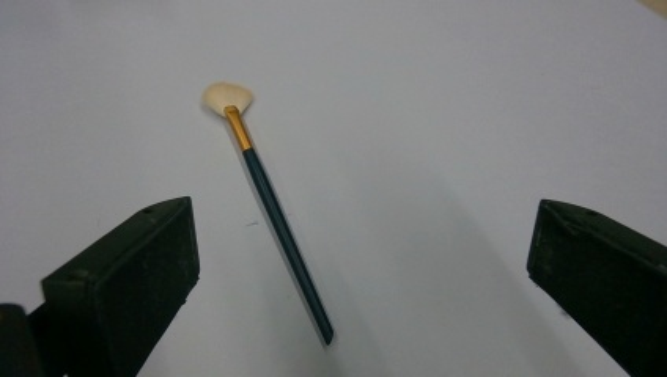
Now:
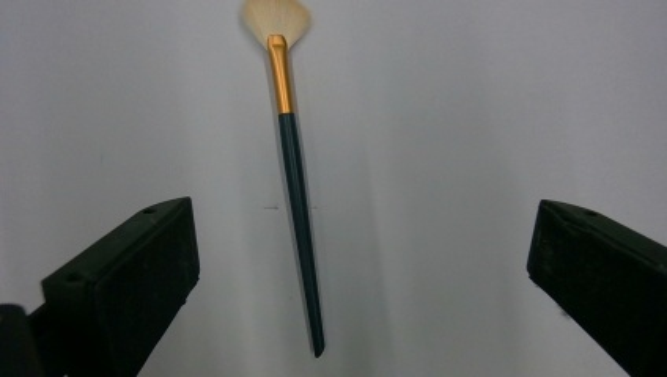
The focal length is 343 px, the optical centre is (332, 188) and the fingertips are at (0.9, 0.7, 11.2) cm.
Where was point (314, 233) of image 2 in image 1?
[295, 236]
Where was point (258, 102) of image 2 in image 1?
[225, 151]
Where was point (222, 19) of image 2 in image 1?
[188, 107]
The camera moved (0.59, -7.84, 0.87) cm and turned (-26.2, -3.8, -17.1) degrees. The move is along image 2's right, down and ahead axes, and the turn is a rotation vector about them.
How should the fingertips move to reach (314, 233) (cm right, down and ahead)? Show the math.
In image 1: (295, 236)
Lens distortion: small
Corrected for the turn = (295, 236) rotated by (26.2, 3.8, 17.1) degrees = (328, 67)
Shift in y = 67 - 233 = -166 px
Pixels from centre = 67 - 188 = -121 px
Depth = (focal length × move down - pixels from centre × move ahead) / shift = (343 × (-7.84) - (-121) × 0.87) / (-166) = (-2689.12 - (-105.27)) / (-166) = -2583.85 / (-166) = 15.6 cm
Right of the camera = (x - centre x) × depth / focal length = (314 - 332) × 15.6 / 343 = -0.8 cm
Down from the camera = (y - centre y) × depth / focal length = (233 - 188) × 15.6 / 343 = 2.0 cm
Offset = (right, down, depth) - fingertips = (-0.8, 2.0, 15.6) - (0.9, 0.7, 11.2) = (-1.7, 1.3, 4.4) cm
Would closing now pinch that exact spot? no
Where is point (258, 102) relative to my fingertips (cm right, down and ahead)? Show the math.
In image 1: (225, 151)
Lens distortion: small
Corrected for the turn = (225, 151) rotated by (26.2, 3.8, 17.1) degrees = (276, -59)
Shift in y = -59 - 102 = -161 px
Pixels from centre = -59 - 188 = -247 px
Depth = (focal length × move down - pixels from centre × move ahead) / shift = (343 × (-7.84) - (-247) × 0.87) / (-161) = (-2689.12 - (-214.89)) / (-161) = -2474.23 / (-161) = 15.4 cm
Right of the camera = (x - centre x) × depth / focal length = (258 - 332) × 15.4 / 343 = -3.3 cm
Down from the camera = (y - centre y) × depth / focal length = (102 - 188) × 15.4 / 343 = -3.9 cm
Offset = (right, down, depth) - fingertips = (-3.3, -3.9, 15.4) - (0.9, 0.7, 11.2) = (-4.2, -4.6, 4.2) cm
Would closing now pinch that exact spot? no
